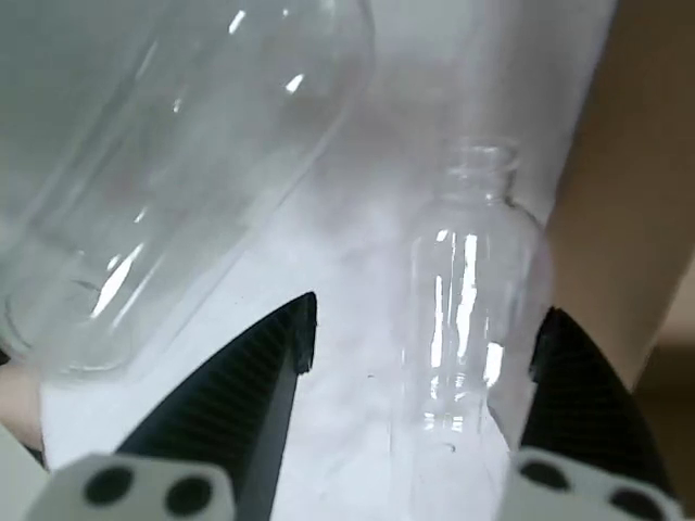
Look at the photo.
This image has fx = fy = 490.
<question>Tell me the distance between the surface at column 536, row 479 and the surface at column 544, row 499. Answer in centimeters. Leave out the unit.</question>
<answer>0.4</answer>
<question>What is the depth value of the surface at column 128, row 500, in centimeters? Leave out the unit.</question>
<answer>7.0</answer>
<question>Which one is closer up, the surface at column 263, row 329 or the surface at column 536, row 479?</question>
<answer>surface at column 536, row 479</answer>
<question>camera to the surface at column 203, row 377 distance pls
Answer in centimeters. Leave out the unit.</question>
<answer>10.2</answer>
